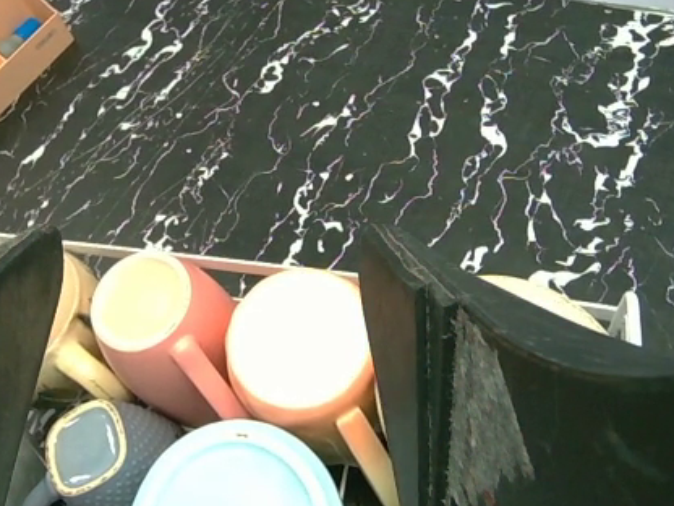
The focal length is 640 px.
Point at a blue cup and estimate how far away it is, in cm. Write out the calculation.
Pixel: (238, 482)
Edge pixels: (143, 483), (332, 483)
Size in the image = 332 - 143 = 189 px
Actual size ≈ 8.9 cm
Depth = focal length × actual size / size in the image = 640 × 8.9 / 189 = 30.1 cm
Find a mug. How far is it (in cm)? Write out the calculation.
Pixel: (159, 315)
Edge pixels: (101, 346), (223, 332)
Size in the image = √((223 - 101)² + (346 - 332)²) = 123 px
Actual size ≈ 6.4 cm
Depth = focal length × actual size / size in the image = 640 × 6.4 / 123 = 33.3 cm
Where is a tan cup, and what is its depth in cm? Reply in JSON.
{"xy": [73, 367], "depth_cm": 37.3}
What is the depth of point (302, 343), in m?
0.316
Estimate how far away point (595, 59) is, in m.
0.539
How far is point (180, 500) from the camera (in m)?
0.292
